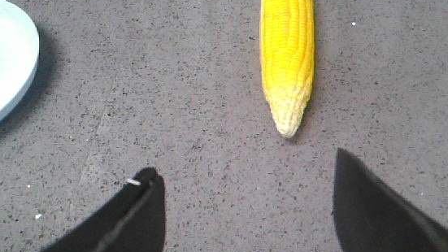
From the tips of the fingers, how far forward along the approach axis is the plate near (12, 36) (inches)?
11.3 in
From the tips of the fingers, how far forward along the approach axis is the corn (inches)?
9.0 in
The gripper needs to line up with the plate; what side-to-side move does that take (inches)?
9.1 in left
Whether the corn is to the gripper's right. (Y/N)
Y
